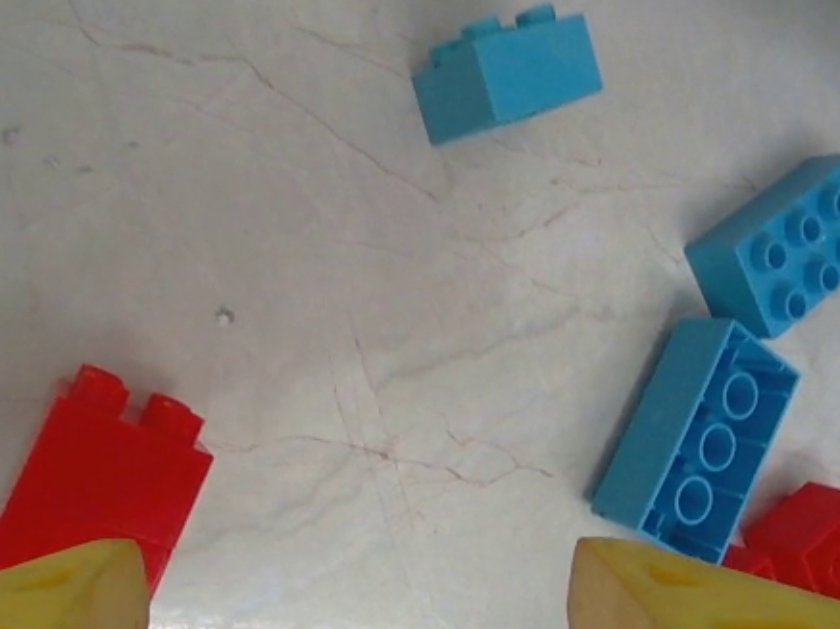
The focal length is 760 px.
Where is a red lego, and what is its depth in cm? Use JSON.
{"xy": [102, 476], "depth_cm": 13.8}
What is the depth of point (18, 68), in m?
0.161
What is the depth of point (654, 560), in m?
0.081
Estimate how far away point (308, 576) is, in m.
0.185
